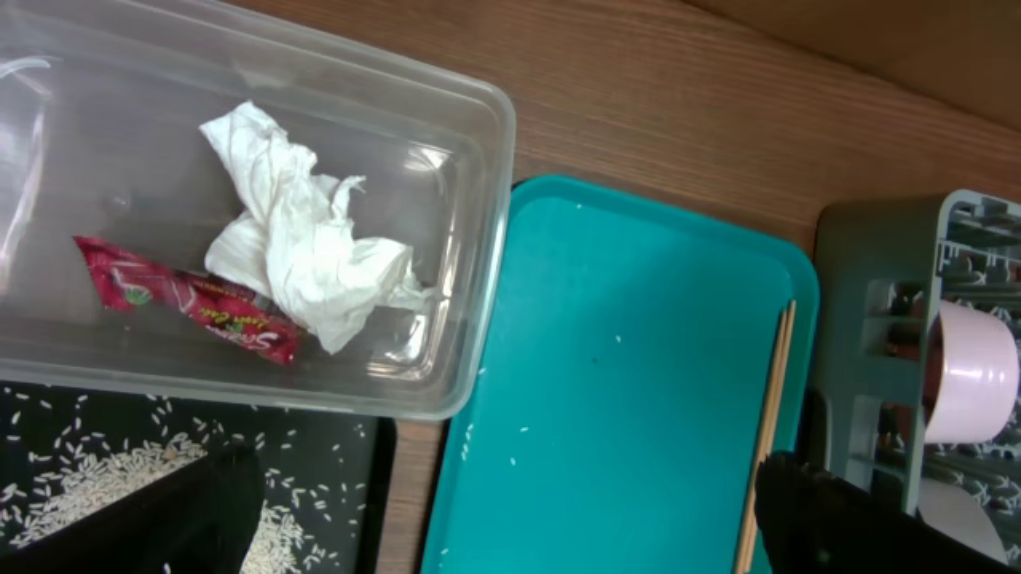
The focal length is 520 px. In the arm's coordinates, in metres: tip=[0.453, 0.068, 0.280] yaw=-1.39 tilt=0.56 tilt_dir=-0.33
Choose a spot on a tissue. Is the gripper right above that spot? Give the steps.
Tissue: pixel (284, 249)
Spot straight below the gripper: (392, 345)
Offset right in the picture ≈ -0.066 m
Offset up in the picture ≈ 0.061 m
Picture right, in the arm's axes = (cos(yaw), sin(yaw)) = (cos(-1.39), sin(-1.39)) = (0.180, -0.984)
Picture up, in the arm's axes = (-sin(yaw), cos(yaw)) = (0.984, 0.180)
Move = offset right × picture right + offset up × picture up = -0.066 × (0.180, -0.984) + 0.061 × (0.984, 0.180) = (0.048, 0.076) m
Target = tip + move = (0.453, 0.068) + (0.048, 0.076) = (0.501, 0.144) m
Length of the move = √(0.048² + 0.076²) = 0.090 m
Lined up (within 0.02 m)? 0.090 ≥ 0.02, so no
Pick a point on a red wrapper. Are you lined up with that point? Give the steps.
Red wrapper: pixel (136, 281)
Spot straight below the gripper: (392, 345)
Offset right in the picture ≈ -0.150 m
Offset up in the picture ≈ 0.042 m
Picture right, in the arm's axes = (cos(yaw), sin(yaw)) = (cos(-1.39), sin(-1.39)) = (0.180, -0.984)
Picture up, in the arm's axes = (-sin(yaw), cos(yaw)) = (0.984, 0.180)
Move = offset right × picture right + offset up × picture up = -0.150 × (0.180, -0.984) + 0.042 × (0.984, 0.180) = (0.014, 0.155) m
Target = tip + move = (0.453, 0.068) + (0.014, 0.155) = (0.467, 0.223) m
Length of the move = √(0.014² + 0.155²) = 0.156 m
Lined up (within 0.02 m)? 0.156 ≥ 0.02, so no
